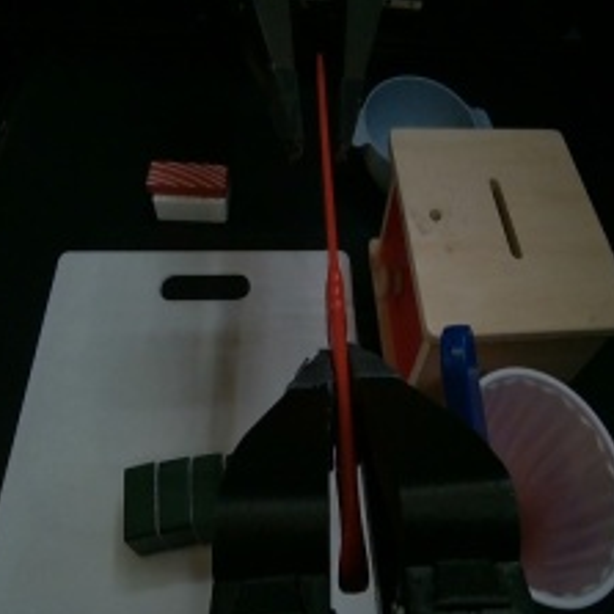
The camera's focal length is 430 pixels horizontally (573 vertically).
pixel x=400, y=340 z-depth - 0.341 m.
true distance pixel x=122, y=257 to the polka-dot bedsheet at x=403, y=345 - Polka-dot bedsheet not found.
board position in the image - x=103, y=395
